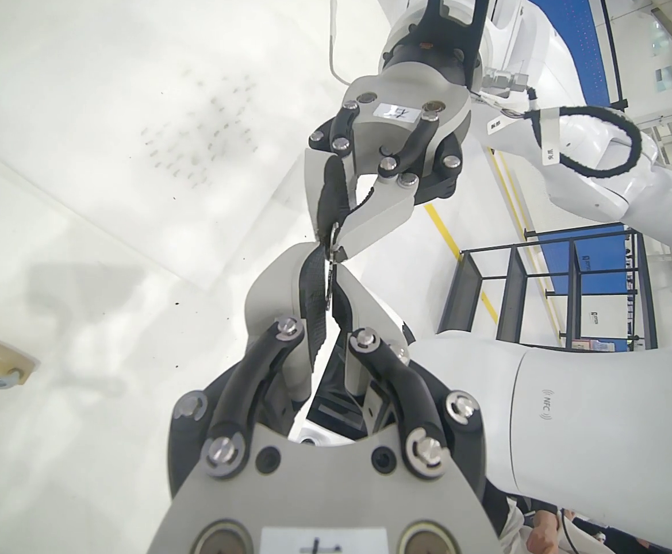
Q1. Which of pixel <372, 69> or pixel <452, 165> is the shorter distance from the camera?
A. pixel <452, 165>
B. pixel <372, 69>
A1. A

Q2. Which of the key at <333, 239> or pixel <479, 539> is the shorter distance from the camera?
A. the key at <333, 239>
B. pixel <479, 539>
A2. B

Q3. Which of pixel <467, 226> or pixel <587, 299> is the shorter distance from the camera?
A. pixel <467, 226>
B. pixel <587, 299>
A3. A

Q4. Which of pixel <445, 324> or pixel <519, 194> is the shorter distance from the camera?
A. pixel <519, 194>
B. pixel <445, 324>
A4. B

Q5. Measure the straight-line distance from the key at <333, 239> to pixel <452, 165>.
A. 0.30 m
B. 0.15 m
C. 0.07 m
A5. C

Q6. Any idea how far pixel <372, 69> is from pixel <587, 299>?
A. 7.06 m
B. 13.06 m
A6. A

